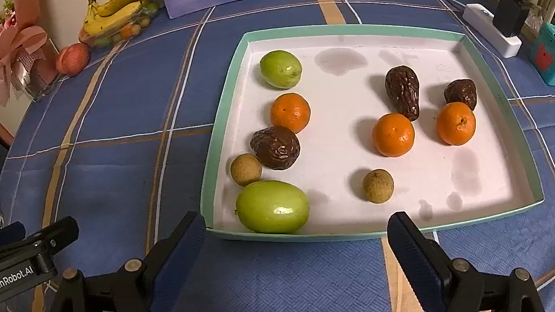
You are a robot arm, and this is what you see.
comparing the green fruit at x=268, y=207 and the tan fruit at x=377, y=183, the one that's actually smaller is the tan fruit.
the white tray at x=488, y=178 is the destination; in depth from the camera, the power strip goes closer
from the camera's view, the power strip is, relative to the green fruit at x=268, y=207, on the right.
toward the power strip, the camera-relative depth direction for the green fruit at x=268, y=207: farther
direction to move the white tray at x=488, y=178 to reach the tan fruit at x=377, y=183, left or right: left
